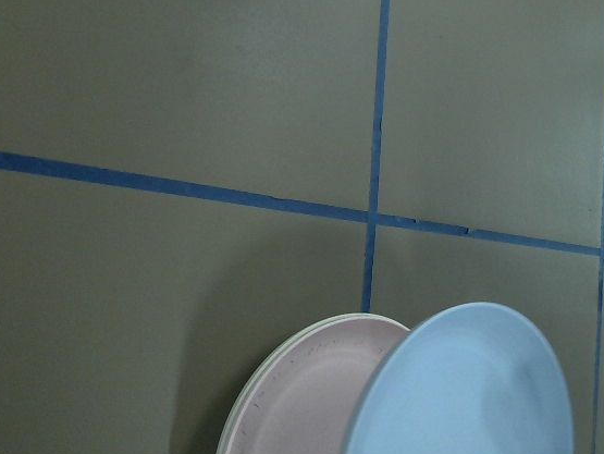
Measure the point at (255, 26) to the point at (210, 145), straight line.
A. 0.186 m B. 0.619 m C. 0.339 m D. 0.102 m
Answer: D
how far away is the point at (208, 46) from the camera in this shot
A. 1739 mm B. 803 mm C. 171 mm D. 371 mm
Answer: D
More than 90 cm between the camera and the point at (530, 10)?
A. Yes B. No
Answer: B
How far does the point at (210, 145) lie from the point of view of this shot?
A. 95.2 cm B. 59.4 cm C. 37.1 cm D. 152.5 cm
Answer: C
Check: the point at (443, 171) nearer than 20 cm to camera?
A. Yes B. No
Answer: B
